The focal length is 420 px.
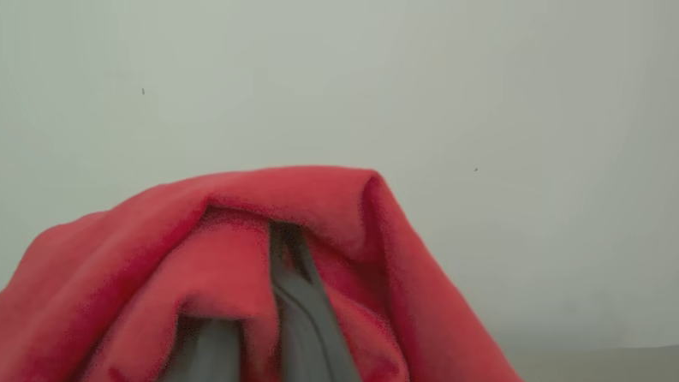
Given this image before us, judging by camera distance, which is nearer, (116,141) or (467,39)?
(116,141)

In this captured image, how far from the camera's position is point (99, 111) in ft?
1.650

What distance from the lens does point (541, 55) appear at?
708 mm

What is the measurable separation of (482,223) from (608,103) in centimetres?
29.7

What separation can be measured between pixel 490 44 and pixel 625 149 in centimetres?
35.6

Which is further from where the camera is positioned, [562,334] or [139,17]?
[562,334]

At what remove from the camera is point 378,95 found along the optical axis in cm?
63.5

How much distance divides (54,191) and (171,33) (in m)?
0.266

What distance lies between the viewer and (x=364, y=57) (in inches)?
24.04

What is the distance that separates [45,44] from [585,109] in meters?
0.832

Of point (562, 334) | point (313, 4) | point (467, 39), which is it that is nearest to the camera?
point (313, 4)

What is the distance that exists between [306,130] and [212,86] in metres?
0.150

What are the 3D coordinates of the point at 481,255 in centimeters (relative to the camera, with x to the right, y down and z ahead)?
(24.6, 11.5, 78.6)

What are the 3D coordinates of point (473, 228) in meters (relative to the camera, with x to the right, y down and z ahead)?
(0.224, 0.064, 0.762)

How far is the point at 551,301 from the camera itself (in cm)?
88.4

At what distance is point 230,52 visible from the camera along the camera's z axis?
0.543 metres

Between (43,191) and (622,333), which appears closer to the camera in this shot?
(43,191)

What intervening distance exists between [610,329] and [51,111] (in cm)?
113.7

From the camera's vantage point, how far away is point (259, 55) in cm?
55.8

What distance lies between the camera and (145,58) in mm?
507

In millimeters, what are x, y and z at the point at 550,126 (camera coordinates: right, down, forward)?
(346, -108, 754)

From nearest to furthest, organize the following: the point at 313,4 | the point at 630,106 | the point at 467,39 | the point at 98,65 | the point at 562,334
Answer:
the point at 98,65
the point at 313,4
the point at 467,39
the point at 630,106
the point at 562,334

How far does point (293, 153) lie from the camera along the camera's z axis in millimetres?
614
